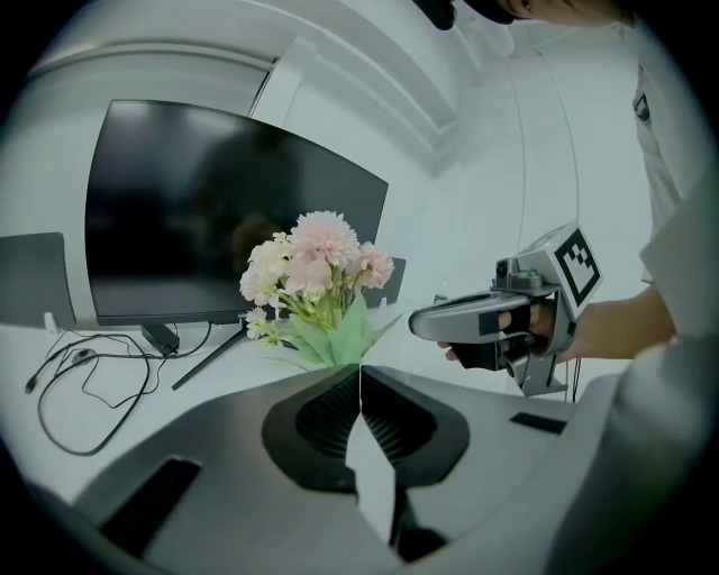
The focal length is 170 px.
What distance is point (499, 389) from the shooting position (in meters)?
0.330

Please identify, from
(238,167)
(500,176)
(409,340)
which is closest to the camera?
(238,167)

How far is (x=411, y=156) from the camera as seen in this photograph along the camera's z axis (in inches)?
29.40

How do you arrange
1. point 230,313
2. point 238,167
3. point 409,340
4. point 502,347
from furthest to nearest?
1. point 409,340
2. point 230,313
3. point 238,167
4. point 502,347

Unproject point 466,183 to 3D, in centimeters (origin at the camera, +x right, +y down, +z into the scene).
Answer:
(62.3, -59.9, 81.2)

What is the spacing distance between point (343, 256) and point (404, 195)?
2.700 feet

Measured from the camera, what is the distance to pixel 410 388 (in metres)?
0.068

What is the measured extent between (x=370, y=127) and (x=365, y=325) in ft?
2.610

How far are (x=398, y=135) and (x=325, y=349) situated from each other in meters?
0.953

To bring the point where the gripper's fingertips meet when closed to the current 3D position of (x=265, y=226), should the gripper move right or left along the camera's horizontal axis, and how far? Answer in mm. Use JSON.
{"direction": "left", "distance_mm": 174}

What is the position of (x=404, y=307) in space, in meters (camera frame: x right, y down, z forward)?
(0.232, 0.114, 0.866)

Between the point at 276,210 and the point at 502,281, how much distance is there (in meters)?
0.348

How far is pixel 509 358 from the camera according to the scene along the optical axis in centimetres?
13.3

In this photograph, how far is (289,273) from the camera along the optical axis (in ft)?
0.426

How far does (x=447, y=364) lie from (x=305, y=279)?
0.479m

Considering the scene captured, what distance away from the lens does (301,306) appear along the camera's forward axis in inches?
5.63

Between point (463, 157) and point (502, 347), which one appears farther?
point (463, 157)

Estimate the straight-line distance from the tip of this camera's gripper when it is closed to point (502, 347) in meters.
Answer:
0.155

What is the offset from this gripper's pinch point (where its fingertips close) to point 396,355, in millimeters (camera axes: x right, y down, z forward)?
(90, 142, 337)

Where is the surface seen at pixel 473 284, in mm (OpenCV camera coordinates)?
(632, -4, 849)

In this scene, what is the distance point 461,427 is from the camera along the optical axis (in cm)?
4.0

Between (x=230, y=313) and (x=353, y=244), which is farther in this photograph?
(x=230, y=313)

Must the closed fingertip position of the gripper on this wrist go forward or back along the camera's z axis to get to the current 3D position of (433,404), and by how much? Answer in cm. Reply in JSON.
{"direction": "back", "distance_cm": 5.6}

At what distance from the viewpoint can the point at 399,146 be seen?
675 millimetres

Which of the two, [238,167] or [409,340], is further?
[409,340]

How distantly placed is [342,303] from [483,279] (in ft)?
3.122

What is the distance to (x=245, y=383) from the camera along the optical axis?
24.9 centimetres
